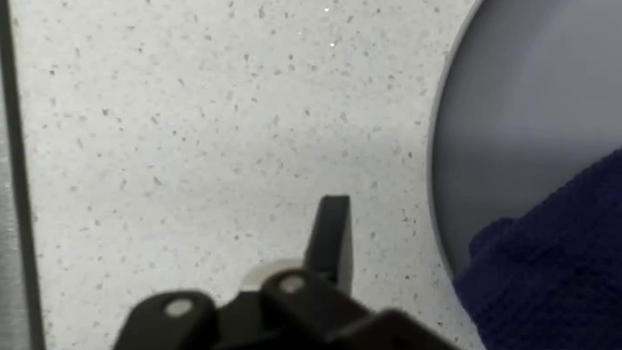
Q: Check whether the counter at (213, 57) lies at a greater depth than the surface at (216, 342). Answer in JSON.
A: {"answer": true}
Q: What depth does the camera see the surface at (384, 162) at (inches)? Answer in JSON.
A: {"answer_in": 11.3}
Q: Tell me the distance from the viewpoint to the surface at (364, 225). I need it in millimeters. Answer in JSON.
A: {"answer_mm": 297}
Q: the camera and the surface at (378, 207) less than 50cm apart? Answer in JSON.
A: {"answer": true}
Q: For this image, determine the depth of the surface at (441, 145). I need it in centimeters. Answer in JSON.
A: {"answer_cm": 26.7}
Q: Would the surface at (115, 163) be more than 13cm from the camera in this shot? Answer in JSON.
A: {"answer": true}
